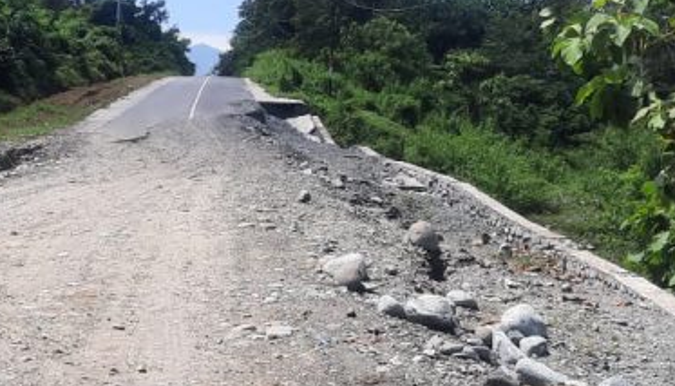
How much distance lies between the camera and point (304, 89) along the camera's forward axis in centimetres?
3510

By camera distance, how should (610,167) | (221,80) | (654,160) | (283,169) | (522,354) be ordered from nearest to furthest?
1. (522,354)
2. (654,160)
3. (283,169)
4. (610,167)
5. (221,80)

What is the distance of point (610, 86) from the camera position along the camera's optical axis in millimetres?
7362

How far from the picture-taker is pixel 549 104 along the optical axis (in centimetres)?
3867

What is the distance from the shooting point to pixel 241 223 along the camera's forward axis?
9.75 meters

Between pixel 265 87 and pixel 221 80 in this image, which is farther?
pixel 221 80

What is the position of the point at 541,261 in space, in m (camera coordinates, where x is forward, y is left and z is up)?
(11.30, -2.14, -0.73)

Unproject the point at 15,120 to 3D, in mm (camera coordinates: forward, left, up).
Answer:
(24434, 7667, 1733)

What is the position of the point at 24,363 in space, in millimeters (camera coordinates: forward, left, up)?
(5486, 1676, -913)

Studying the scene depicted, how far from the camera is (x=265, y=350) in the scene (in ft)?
19.6

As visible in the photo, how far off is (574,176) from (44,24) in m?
23.3

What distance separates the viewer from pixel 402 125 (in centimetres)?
3249

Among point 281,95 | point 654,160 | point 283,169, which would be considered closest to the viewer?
point 654,160

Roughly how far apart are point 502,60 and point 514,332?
117 ft

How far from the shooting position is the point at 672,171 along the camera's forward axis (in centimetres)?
799

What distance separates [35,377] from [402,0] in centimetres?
4611

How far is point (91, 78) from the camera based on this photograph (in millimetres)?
44814

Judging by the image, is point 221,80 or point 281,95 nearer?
point 281,95

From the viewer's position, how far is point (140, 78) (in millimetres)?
46901

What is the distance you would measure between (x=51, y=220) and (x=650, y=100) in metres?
5.64

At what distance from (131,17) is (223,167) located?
60398 mm

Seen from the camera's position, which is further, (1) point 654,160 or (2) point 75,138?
(2) point 75,138

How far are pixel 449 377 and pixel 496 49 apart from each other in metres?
38.8
